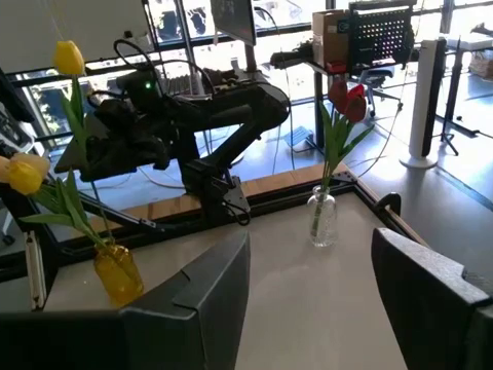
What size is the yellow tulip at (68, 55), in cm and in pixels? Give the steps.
Actual size ≈ 4.2 cm
Opposite edges: (68, 41), (68, 74)
Size in pixels = 74 − 41 = 33 px
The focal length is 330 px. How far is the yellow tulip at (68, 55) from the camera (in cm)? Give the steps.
Distance = focal length × actual size ÷ size in pixels = 330 × 4.2 ÷ 33 = 42.0 cm
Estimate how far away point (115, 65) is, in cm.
296.6
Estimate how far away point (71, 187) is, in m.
0.507
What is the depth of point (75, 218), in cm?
51.3
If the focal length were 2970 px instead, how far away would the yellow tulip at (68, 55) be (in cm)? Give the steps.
Distance = focal length × actual size ÷ size in pixels = 2970 × 4.2 ÷ 33 = 378.0 cm
